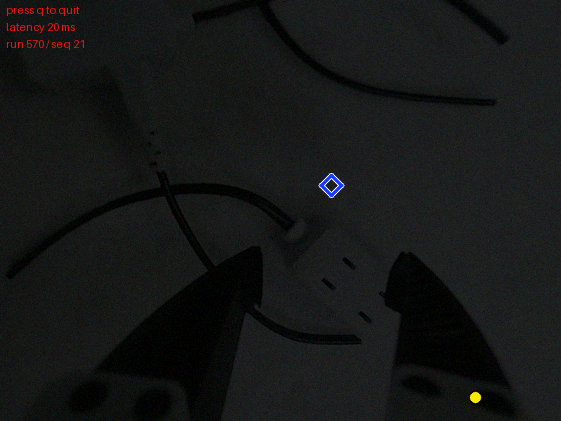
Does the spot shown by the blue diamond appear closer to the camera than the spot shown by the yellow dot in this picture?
no
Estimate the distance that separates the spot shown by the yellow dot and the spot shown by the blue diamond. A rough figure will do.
Close to 11 centimeters.
